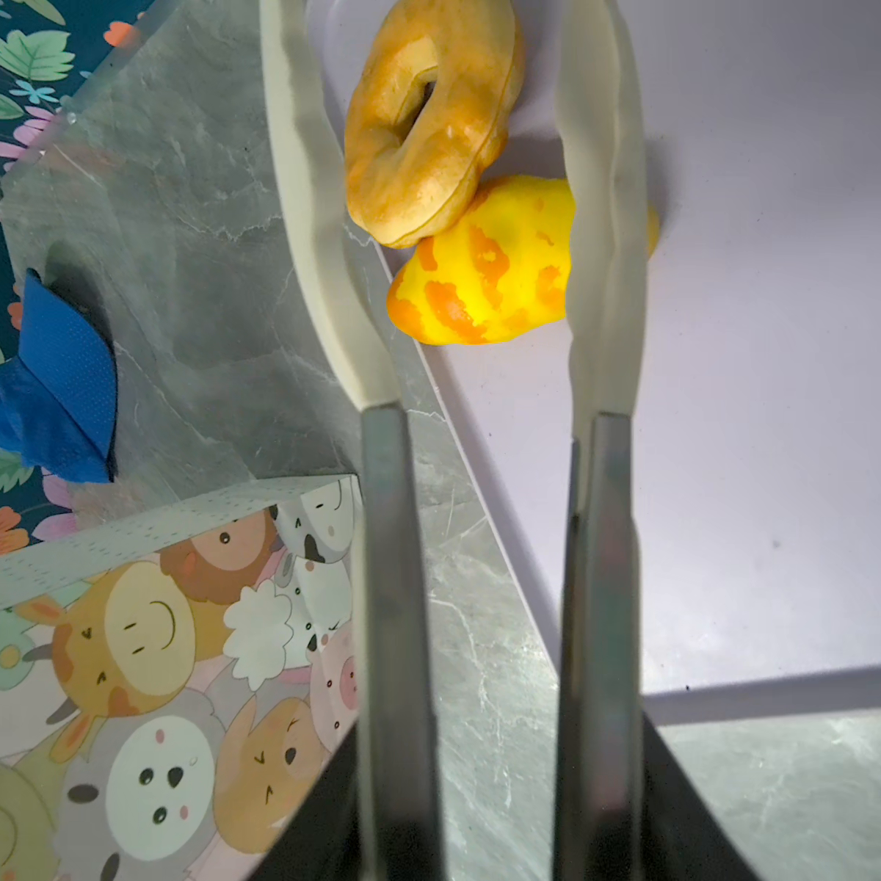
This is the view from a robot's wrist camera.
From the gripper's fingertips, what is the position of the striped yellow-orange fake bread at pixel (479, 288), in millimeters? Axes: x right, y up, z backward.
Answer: (-7, 103, -108)
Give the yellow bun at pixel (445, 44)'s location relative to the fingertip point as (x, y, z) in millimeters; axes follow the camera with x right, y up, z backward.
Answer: (-21, 189, -96)
